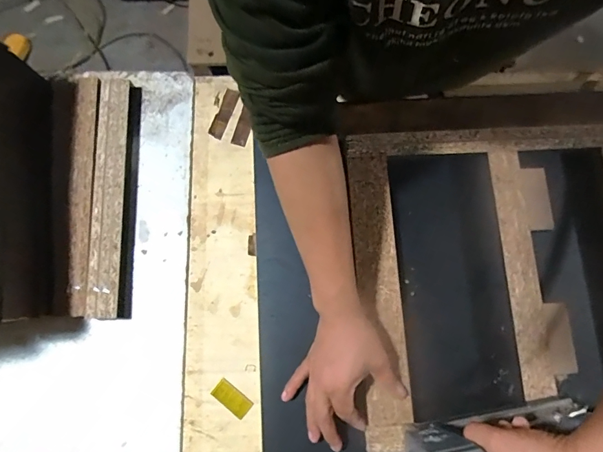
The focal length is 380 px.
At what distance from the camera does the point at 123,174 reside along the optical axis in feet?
1.611

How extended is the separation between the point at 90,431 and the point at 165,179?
317 mm

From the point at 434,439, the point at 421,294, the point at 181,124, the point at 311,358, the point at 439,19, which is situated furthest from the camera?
the point at 181,124

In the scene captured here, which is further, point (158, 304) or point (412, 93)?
point (412, 93)

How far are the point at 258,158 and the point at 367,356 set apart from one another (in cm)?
27.9

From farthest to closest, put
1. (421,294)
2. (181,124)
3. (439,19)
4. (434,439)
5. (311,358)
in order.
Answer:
1. (181,124)
2. (421,294)
3. (311,358)
4. (434,439)
5. (439,19)

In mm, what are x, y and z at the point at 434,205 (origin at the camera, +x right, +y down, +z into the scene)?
(170, -27, 487)

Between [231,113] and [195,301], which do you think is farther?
[231,113]

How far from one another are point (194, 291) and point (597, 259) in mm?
508

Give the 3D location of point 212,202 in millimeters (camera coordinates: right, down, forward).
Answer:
(-118, -31, 503)

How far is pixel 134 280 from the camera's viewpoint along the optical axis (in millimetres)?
473

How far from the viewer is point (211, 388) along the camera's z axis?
0.457 metres

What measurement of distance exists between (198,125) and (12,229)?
0.819ft

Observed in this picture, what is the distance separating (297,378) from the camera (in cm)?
43.5

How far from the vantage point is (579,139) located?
1.595 feet

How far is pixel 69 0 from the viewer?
1655 mm

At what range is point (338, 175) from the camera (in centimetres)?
36.0

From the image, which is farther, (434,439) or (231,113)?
(231,113)

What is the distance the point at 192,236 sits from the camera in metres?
0.493

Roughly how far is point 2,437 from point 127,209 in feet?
0.970

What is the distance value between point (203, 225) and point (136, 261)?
0.093 metres

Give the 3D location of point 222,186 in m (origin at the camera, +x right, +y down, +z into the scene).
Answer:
(-0.105, -0.053, 0.508)

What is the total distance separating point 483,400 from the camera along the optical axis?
0.451 m
